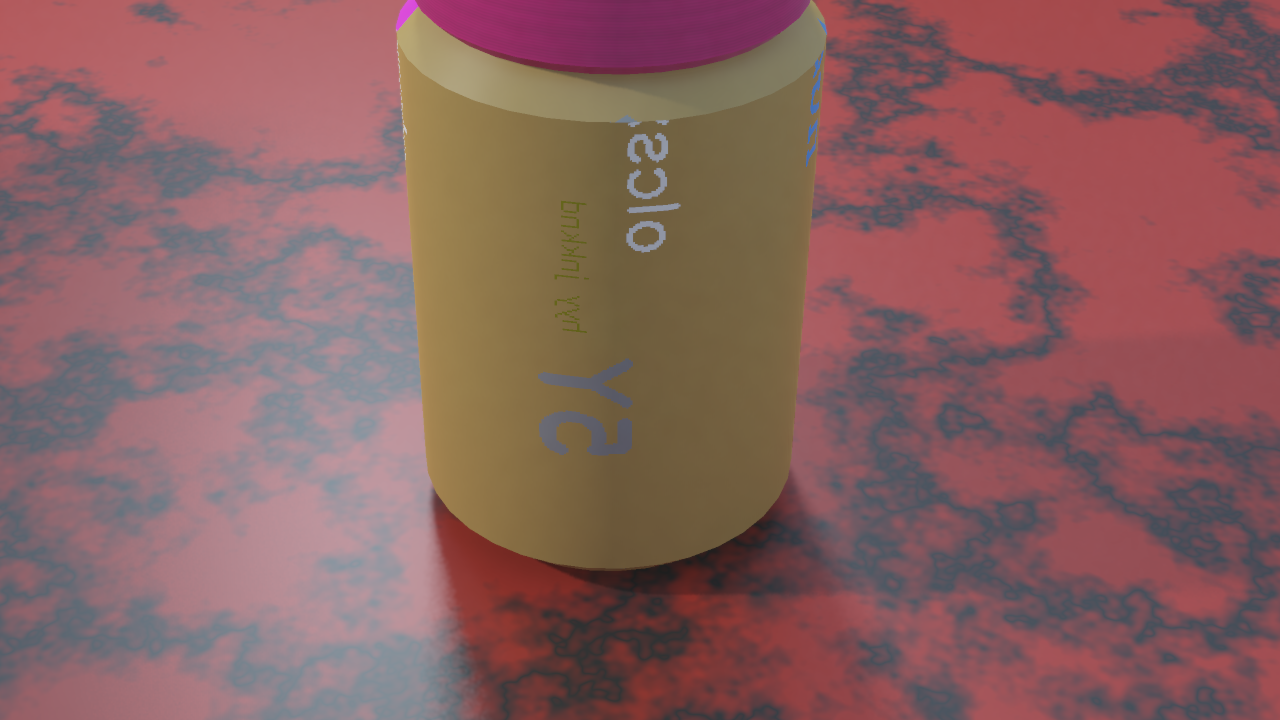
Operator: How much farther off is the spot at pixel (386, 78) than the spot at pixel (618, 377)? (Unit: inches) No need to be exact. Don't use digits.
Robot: seven inches
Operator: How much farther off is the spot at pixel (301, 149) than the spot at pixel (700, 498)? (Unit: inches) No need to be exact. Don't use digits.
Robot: five inches
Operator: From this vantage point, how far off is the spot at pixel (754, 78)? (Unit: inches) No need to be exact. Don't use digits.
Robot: ten inches
